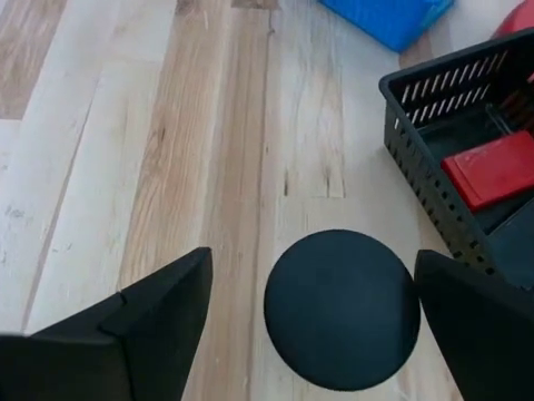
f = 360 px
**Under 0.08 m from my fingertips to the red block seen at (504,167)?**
Nope.

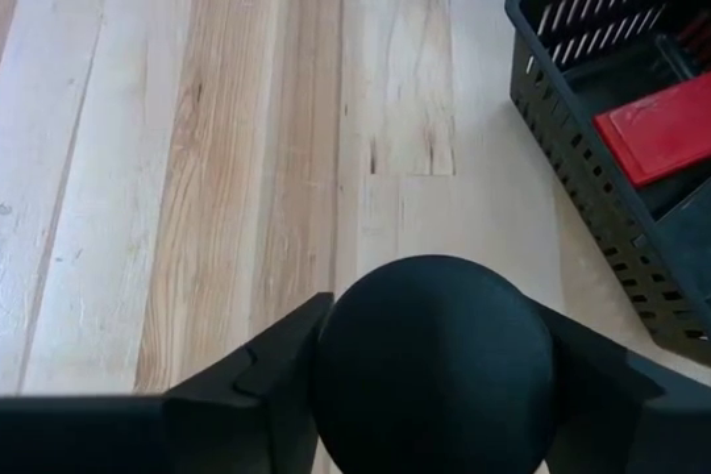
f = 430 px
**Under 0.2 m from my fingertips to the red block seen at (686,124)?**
Yep.

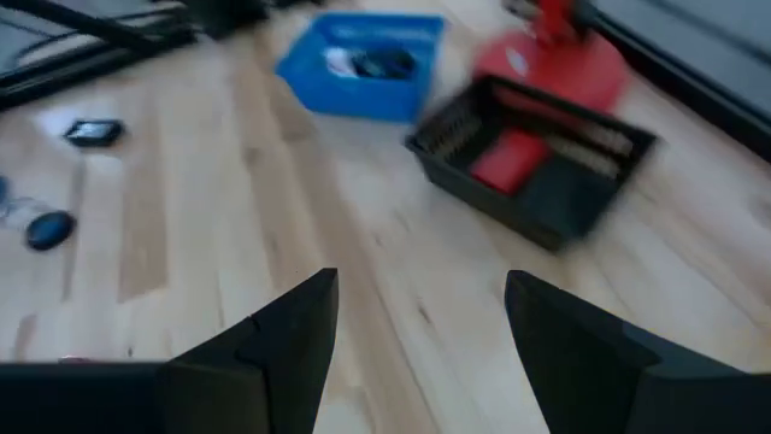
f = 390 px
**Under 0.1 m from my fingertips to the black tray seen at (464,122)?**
Nope.

